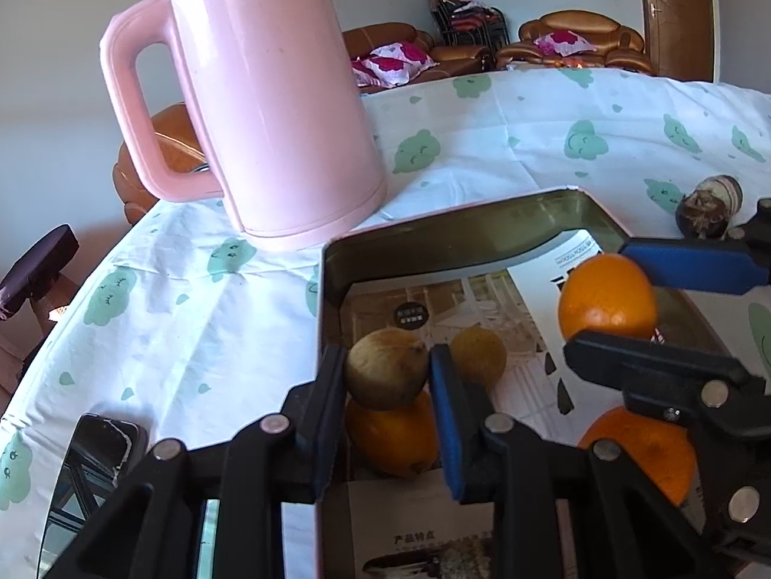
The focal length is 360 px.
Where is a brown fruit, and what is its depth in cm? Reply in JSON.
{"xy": [385, 367], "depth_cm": 10.3}
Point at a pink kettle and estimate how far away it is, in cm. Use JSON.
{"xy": [248, 24], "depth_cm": 18.1}
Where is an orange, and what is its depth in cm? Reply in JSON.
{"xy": [608, 293], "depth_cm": 9.2}
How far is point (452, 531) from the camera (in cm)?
10.4
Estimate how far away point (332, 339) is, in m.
0.16
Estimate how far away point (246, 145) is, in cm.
23.0
